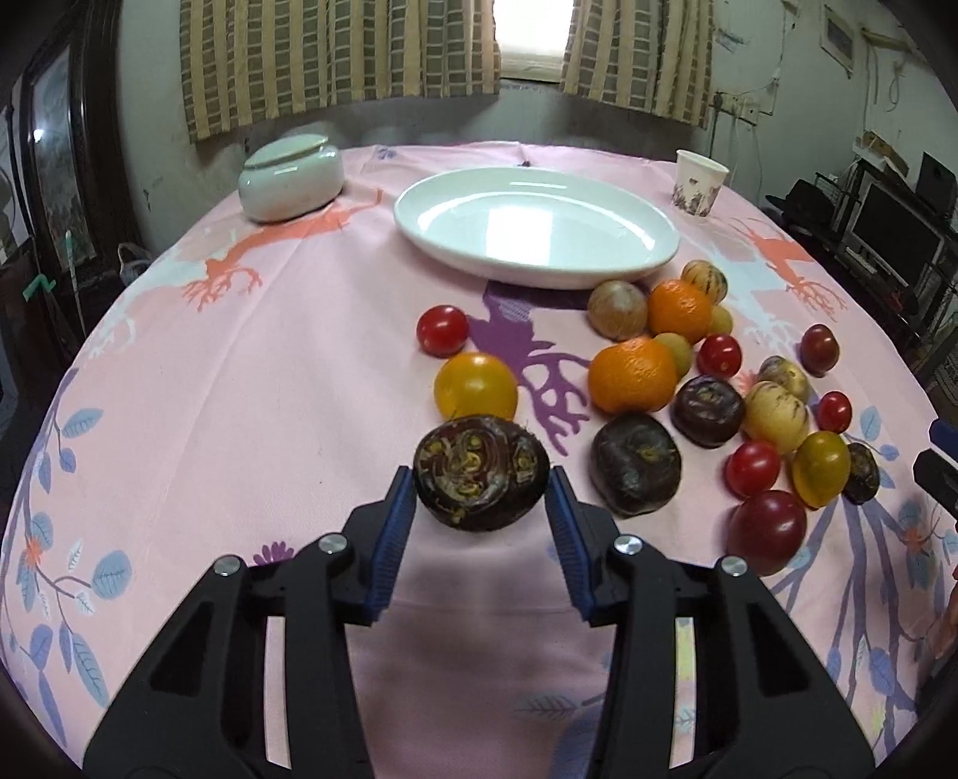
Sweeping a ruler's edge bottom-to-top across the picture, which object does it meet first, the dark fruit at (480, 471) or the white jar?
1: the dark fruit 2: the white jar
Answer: 1
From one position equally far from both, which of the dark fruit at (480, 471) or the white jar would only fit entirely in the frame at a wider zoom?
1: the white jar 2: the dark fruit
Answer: 1
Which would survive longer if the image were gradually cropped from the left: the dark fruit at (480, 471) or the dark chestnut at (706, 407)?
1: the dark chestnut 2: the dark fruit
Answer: 1
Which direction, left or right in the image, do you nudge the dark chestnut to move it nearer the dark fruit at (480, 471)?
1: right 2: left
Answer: 2
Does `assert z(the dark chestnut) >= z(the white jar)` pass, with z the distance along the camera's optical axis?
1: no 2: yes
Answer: 1
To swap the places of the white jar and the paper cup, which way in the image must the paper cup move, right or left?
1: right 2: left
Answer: 2
